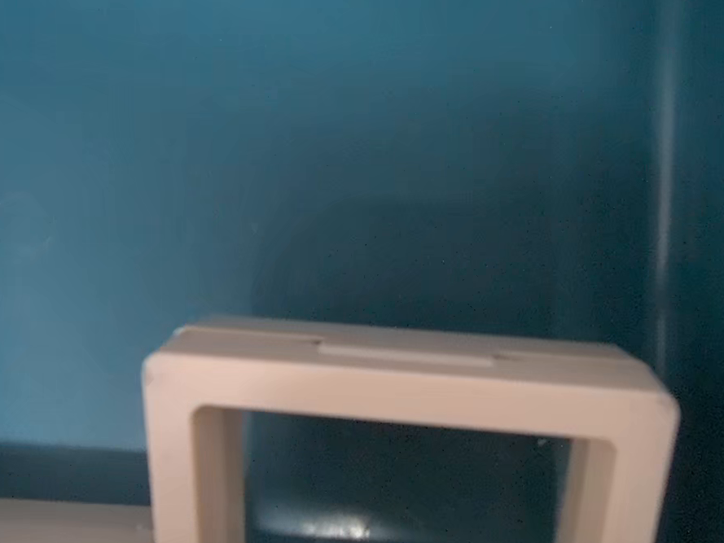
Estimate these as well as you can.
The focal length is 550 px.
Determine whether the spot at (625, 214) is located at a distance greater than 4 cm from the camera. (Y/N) Y
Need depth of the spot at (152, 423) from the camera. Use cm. 7.2
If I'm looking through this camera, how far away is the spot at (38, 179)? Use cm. 10.5
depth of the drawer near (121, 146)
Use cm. 10.3
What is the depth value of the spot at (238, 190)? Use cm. 10.2
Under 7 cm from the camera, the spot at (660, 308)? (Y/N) N
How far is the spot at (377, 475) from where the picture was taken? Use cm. 10.1
